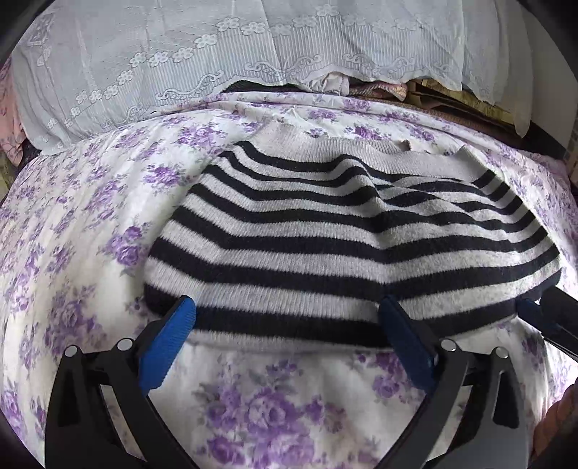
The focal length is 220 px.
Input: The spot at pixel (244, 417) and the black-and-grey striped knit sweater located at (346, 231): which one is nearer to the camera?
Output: The closer one is the spot at pixel (244, 417).
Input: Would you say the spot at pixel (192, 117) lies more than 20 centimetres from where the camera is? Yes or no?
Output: Yes.
